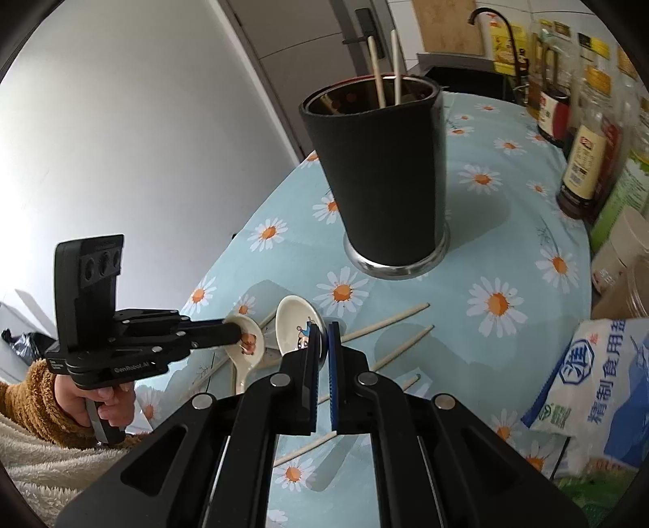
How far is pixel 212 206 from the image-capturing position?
137.2cm

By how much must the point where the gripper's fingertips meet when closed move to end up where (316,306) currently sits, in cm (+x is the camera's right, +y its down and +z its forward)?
(-0.7, 0.1, 12.1)

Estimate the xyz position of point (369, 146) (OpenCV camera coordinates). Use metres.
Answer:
(0.029, -0.074, 0.136)

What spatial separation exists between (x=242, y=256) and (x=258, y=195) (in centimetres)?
143.5

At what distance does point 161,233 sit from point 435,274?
1.365m

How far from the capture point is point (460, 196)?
26.8cm

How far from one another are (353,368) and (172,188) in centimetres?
140.2

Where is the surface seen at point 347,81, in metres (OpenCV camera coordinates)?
(0.022, -0.168, 0.174)

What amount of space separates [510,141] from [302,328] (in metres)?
0.456

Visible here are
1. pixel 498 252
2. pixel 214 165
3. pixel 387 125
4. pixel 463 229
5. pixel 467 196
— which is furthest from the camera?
pixel 214 165

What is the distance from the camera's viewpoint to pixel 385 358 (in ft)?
0.651

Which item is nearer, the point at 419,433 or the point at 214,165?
the point at 419,433

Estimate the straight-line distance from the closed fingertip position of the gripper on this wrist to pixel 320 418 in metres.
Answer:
0.106

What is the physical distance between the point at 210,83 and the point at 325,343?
1.573m

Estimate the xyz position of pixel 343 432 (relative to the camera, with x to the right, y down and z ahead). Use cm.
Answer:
(0.7, 5.2, 6.7)

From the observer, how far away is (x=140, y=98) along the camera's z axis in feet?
2.504

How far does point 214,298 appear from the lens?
304 millimetres

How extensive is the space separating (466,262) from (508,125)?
37.1 cm

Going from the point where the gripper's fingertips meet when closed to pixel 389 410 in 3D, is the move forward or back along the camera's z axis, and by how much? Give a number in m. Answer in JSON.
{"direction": "back", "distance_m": 0.065}

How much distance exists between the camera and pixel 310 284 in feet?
0.881

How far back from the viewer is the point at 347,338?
22.0cm

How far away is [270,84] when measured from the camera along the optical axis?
1.236m

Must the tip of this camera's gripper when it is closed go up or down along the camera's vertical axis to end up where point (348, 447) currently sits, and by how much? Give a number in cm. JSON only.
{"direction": "down", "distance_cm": 10.7}

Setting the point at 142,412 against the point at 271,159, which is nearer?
the point at 142,412

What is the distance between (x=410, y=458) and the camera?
0.045 meters

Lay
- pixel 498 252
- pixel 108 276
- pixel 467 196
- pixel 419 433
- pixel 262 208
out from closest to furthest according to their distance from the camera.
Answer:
pixel 419 433
pixel 108 276
pixel 498 252
pixel 467 196
pixel 262 208

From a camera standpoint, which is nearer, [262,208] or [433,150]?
[433,150]
